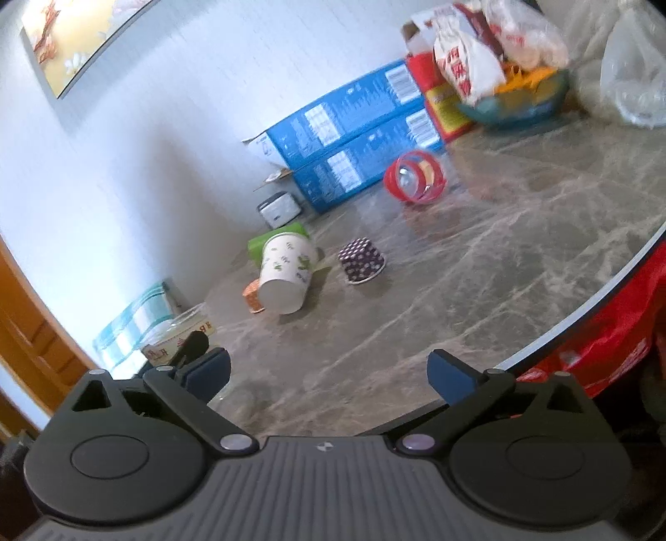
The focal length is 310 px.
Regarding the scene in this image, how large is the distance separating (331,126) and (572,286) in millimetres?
522

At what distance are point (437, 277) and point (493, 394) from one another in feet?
0.647

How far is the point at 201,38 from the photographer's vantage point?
2.121 feet

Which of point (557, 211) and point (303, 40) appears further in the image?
point (303, 40)

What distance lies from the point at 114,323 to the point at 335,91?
1062 millimetres

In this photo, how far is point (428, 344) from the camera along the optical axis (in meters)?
0.206

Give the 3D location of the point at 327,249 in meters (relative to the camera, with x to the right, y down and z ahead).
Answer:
(0.000, -0.039, 0.458)

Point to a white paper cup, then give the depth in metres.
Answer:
(284, 272), 0.336 metres

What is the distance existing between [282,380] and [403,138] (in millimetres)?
524

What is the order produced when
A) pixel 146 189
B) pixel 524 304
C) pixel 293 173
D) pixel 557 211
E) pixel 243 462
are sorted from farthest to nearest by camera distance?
pixel 146 189
pixel 293 173
pixel 557 211
pixel 524 304
pixel 243 462

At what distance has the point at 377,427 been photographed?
0.570 ft

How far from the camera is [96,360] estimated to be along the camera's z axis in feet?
3.456

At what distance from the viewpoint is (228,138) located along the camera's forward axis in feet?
2.597

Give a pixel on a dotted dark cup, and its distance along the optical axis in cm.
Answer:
(359, 260), 31.8 cm

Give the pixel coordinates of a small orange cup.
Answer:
(252,295)

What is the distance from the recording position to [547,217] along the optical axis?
226 millimetres

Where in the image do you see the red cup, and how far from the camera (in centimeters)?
(414, 177), 37.6 centimeters

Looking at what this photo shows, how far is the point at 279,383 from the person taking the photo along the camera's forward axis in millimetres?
263

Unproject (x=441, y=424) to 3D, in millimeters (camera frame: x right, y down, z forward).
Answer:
(26, 34, 62)

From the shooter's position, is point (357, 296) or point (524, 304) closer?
point (524, 304)

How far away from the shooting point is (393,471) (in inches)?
1.88
